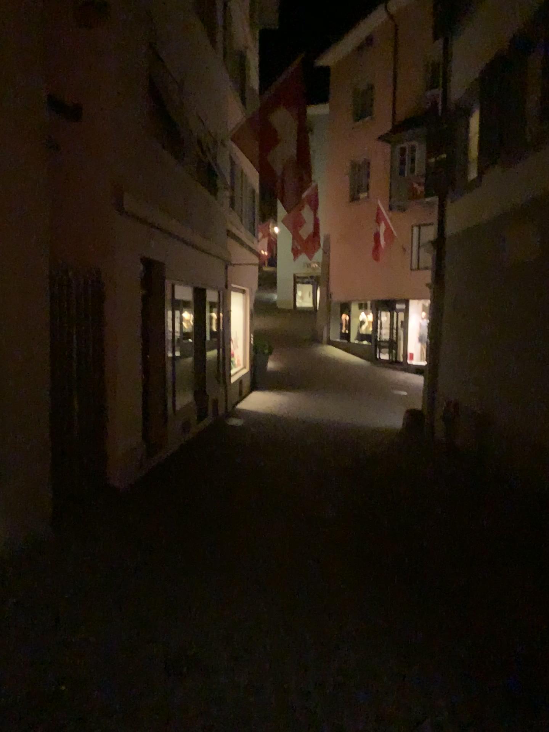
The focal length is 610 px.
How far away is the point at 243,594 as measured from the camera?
3.68 m

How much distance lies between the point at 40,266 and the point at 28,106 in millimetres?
1112

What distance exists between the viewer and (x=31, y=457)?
4.48 meters

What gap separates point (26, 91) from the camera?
422 cm

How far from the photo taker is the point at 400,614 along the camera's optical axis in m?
3.50

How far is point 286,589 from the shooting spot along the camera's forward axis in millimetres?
3789

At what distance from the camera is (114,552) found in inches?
167

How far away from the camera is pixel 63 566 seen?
3955 millimetres

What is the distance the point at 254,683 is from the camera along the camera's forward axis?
277 centimetres

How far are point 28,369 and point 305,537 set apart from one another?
2446 mm

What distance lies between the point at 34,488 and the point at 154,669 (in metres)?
2.11

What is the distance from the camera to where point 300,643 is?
3145mm

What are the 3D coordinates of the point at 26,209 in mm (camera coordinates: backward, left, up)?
(-4266, 1740, 1049)

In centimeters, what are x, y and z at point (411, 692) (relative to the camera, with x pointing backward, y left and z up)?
(-274, -62, -151)

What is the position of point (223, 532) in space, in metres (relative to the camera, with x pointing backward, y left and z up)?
(-4.77, 0.40, -1.37)
